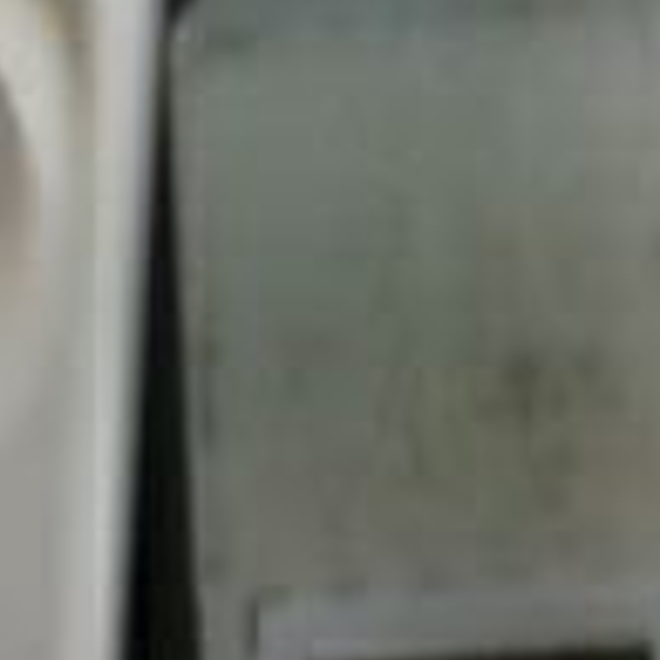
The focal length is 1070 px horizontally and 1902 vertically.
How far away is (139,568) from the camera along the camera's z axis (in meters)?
0.182

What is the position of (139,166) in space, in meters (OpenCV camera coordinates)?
(-0.030, -0.014, 0.168)

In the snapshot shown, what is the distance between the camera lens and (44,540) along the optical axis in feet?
0.587

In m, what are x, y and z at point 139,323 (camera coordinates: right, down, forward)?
(-0.031, -0.001, 0.174)

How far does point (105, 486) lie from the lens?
0.174 m

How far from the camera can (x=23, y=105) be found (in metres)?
0.161

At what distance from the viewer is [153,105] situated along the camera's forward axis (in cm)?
16.8

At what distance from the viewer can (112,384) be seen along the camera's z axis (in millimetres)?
170

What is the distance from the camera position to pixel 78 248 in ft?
0.546

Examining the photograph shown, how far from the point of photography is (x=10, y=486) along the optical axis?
177mm

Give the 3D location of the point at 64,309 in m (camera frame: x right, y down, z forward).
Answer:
(-0.041, -0.002, 0.167)

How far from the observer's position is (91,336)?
6.61 inches
